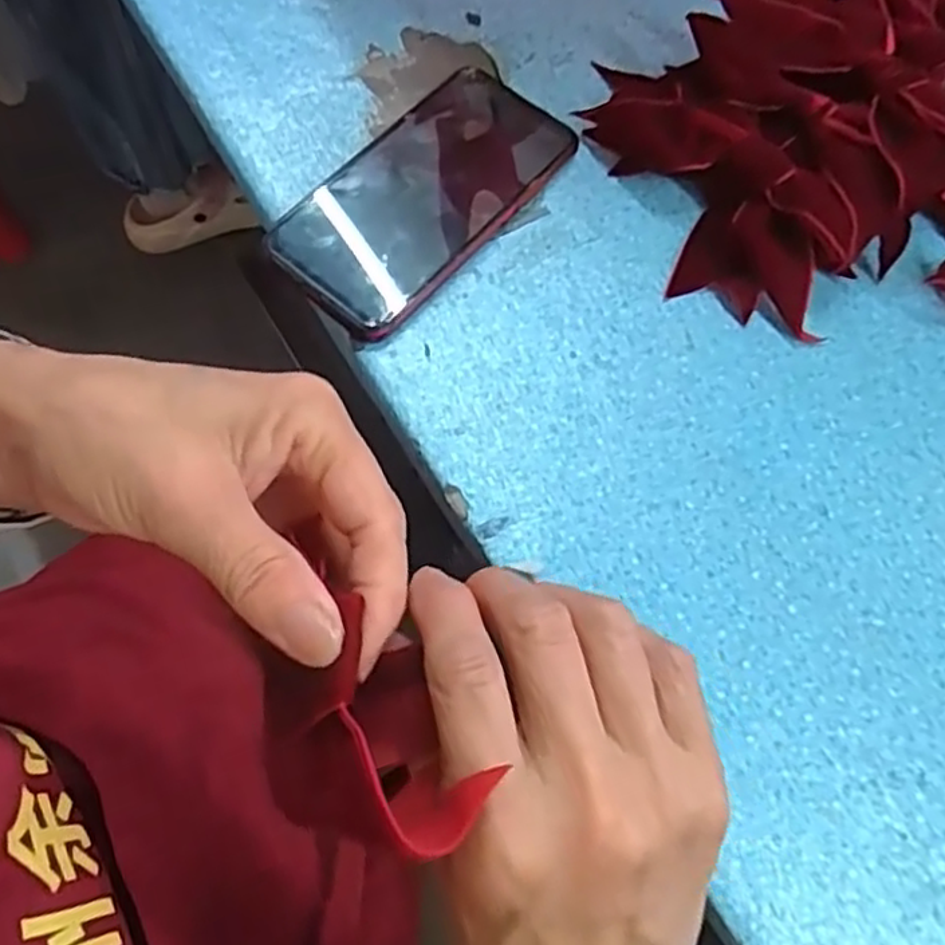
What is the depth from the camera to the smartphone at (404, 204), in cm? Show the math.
Edges: (313, 299), (524, 98)
Physical size across the line of sight ≈ 14.0 cm
Apparent size = √((524 − 313)² + (299 − 98)²) = 291 px
Focal length ≈ 820 px
Distance = focal length × physical size ÷ apparent size = 820 × 14.0 ÷ 291 = 39.5 cm
